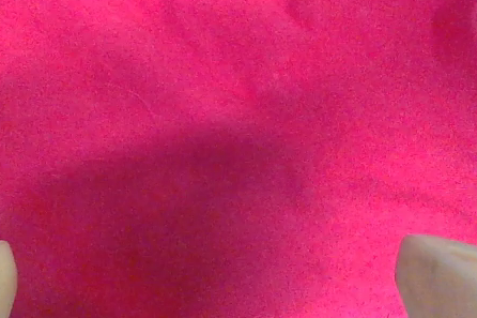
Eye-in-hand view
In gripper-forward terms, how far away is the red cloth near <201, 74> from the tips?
It's 0.082 metres.

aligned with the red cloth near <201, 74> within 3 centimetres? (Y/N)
Y

